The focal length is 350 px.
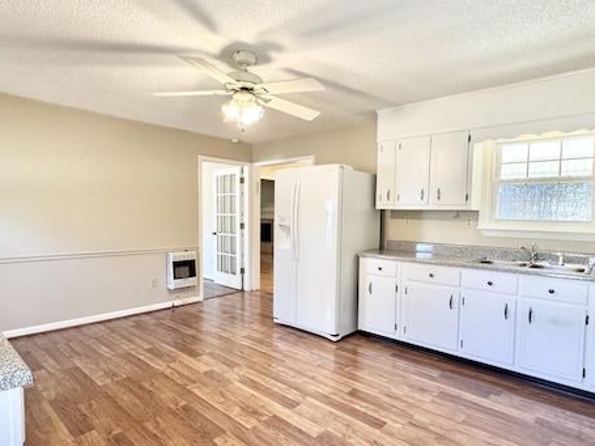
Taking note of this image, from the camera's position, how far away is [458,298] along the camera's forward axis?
114 inches

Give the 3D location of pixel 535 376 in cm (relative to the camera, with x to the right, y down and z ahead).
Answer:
(184, 118, 252)

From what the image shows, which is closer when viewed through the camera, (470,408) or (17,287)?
(470,408)

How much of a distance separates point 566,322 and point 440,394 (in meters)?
1.06

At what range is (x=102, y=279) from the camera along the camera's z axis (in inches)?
167

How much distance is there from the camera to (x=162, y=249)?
4.73 m

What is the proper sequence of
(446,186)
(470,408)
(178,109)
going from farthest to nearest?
1. (178,109)
2. (446,186)
3. (470,408)

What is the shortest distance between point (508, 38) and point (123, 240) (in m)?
4.31

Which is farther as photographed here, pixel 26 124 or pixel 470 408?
pixel 26 124

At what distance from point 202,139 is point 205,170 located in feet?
4.66

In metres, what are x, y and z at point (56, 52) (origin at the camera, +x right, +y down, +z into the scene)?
(-1.68, -1.19, 2.65)

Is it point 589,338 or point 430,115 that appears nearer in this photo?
point 589,338

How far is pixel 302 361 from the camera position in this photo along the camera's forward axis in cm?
303

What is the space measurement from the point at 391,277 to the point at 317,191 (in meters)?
1.15

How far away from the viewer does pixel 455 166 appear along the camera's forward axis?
3.22 metres

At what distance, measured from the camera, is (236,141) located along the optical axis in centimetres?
548

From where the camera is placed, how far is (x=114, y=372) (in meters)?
2.89

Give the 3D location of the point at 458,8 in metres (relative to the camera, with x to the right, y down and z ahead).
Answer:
(0.88, -1.16, 1.89)

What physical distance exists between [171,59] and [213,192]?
370 cm

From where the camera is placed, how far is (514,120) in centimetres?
289

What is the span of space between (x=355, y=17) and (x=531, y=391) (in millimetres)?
2855

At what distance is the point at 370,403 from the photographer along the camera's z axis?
2.35m

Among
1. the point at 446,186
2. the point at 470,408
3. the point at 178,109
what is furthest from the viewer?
the point at 178,109
